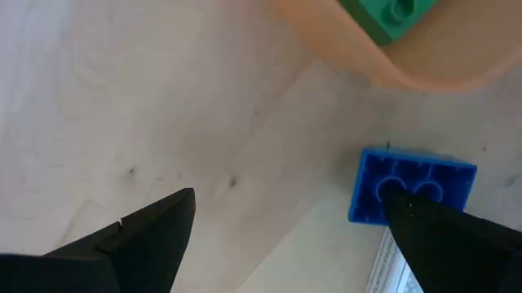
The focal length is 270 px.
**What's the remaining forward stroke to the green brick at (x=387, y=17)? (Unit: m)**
0.010m ahead.

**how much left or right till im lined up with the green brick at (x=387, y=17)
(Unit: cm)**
3.5cm right.

